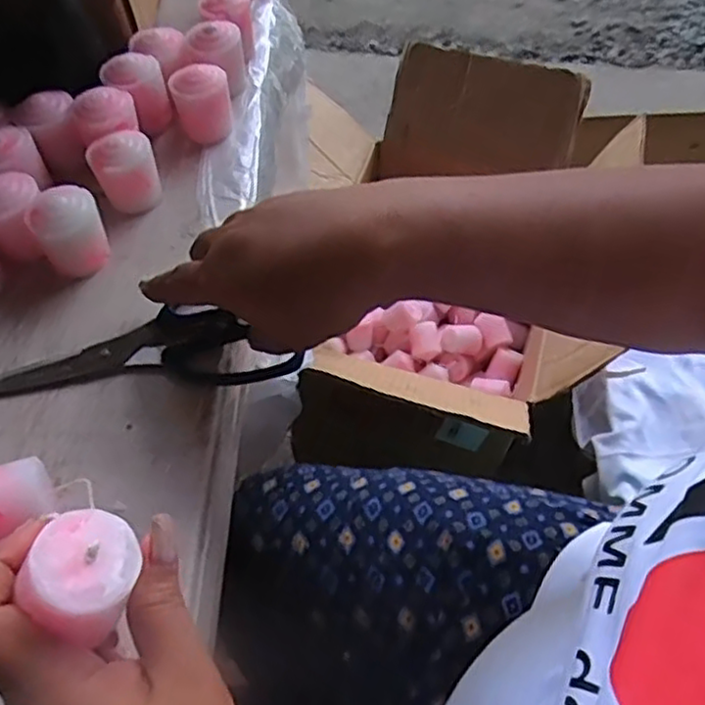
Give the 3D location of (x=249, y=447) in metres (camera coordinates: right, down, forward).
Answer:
(-0.096, 0.089, 0.634)

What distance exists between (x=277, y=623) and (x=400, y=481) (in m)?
0.129

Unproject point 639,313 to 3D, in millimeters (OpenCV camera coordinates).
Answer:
(138, -19, 328)

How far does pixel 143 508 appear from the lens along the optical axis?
1.048 ft

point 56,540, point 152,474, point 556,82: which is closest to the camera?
point 56,540

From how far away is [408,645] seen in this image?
0.412 m

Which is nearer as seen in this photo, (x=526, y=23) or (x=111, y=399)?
(x=111, y=399)

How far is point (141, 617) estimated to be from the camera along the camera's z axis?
0.768 ft

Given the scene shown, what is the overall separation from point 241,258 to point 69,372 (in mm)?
131

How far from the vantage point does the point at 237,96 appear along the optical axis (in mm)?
485

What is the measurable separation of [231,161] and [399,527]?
268 mm

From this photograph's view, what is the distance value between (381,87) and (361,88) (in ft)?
0.166

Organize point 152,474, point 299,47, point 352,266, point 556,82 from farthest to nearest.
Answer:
1. point 556,82
2. point 299,47
3. point 152,474
4. point 352,266

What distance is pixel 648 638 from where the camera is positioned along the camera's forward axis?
192 millimetres

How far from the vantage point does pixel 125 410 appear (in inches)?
13.85

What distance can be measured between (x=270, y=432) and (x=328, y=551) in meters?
0.183

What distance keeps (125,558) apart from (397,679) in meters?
0.248

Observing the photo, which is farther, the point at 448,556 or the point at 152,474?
the point at 448,556

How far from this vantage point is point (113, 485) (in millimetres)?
329

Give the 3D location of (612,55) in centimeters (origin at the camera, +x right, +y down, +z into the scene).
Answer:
(69.4, -79.4, 182.6)

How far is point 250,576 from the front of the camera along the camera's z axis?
48.8 cm

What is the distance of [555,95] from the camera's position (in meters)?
0.873

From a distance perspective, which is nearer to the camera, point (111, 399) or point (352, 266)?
point (352, 266)
